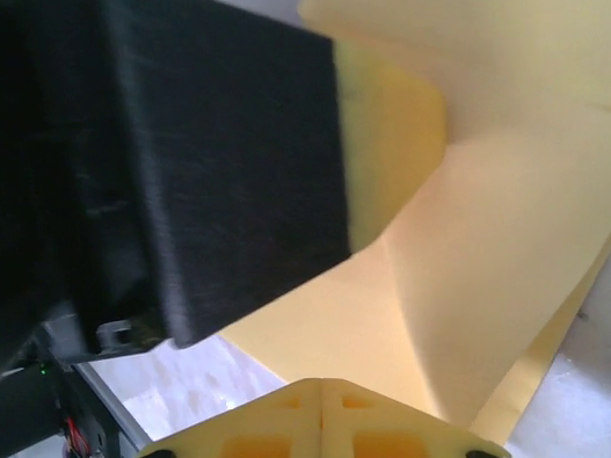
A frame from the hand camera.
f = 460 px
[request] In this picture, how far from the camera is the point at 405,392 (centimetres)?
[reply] 12.9
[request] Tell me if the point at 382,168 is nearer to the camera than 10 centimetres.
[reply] yes
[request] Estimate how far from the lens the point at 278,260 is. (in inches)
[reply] 2.8
